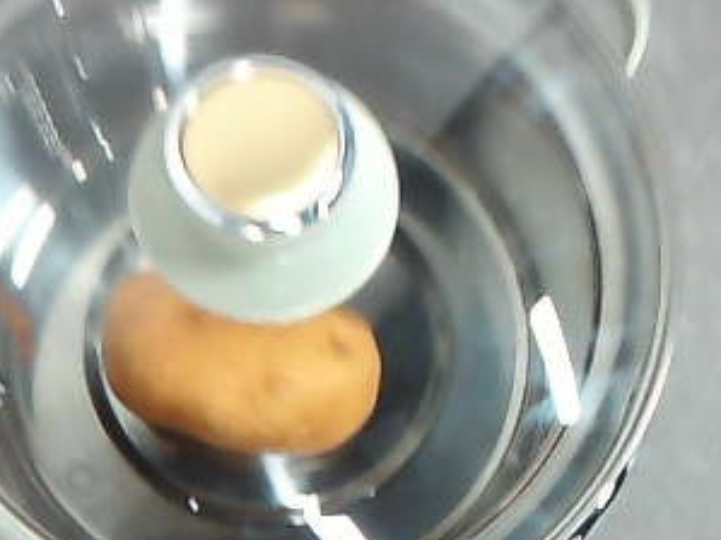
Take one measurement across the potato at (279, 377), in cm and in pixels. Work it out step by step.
Actual span ≈ 9.2 cm
Edges: (105, 346), (378, 396)
Apparent span = sqrt((378 - 105)^2 + (396 - 346)^2) = 278 px
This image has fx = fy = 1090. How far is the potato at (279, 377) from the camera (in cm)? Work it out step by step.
Distance from the camera = focal length * actual span / apparent span = 1090 * 9.2 / 278 = 36.1 cm
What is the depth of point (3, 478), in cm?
31.1
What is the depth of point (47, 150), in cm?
34.5
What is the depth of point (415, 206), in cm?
40.7
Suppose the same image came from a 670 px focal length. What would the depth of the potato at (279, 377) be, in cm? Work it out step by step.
Distance from the camera = focal length * actual span / apparent span = 670 * 9.2 / 278 = 22.2 cm
